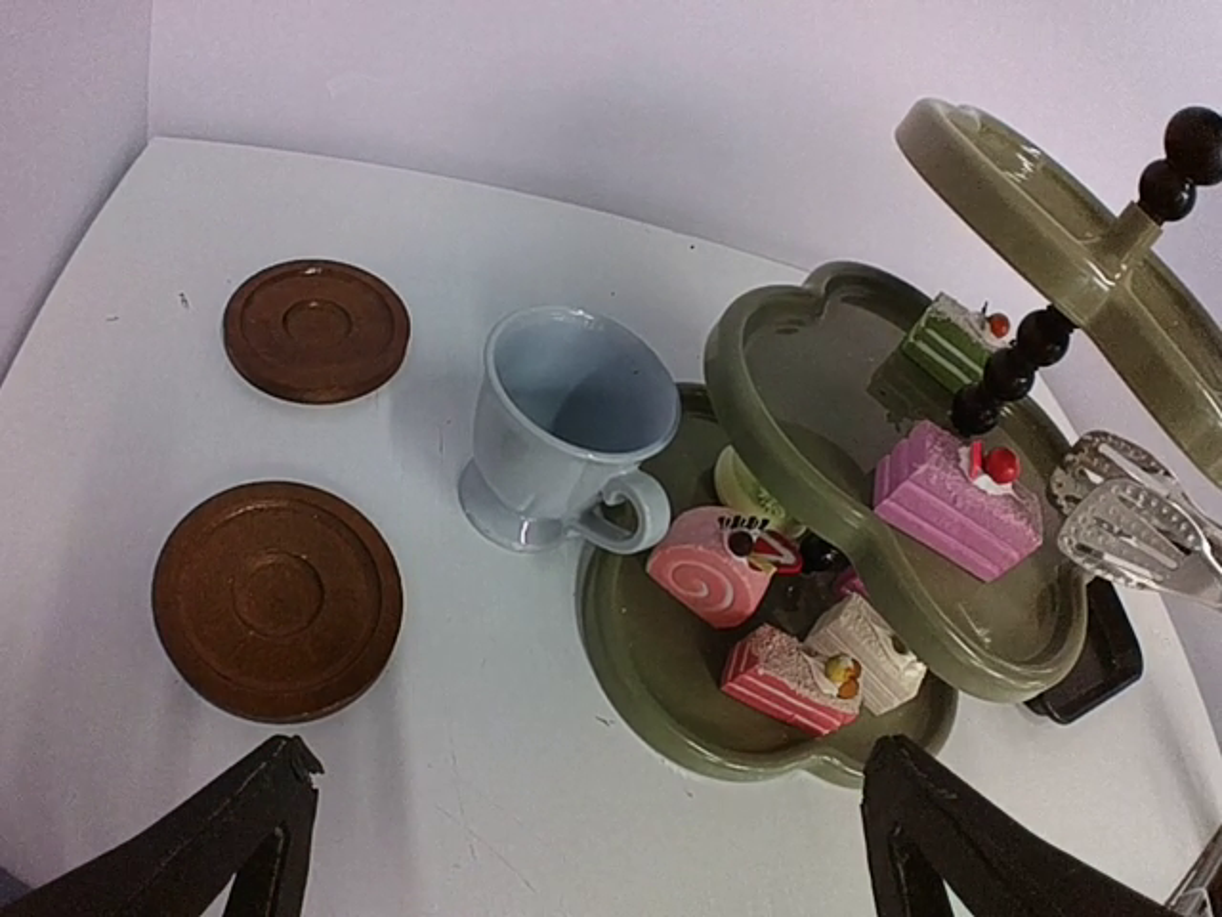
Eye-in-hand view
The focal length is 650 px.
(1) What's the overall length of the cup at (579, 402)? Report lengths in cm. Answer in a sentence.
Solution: At full length, the cup at (579, 402) measures close to 11.4 cm.
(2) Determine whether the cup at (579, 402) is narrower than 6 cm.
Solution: nope
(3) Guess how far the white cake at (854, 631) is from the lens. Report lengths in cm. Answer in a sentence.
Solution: The image puts the white cake at (854, 631) at a depth of 31.2 cm.
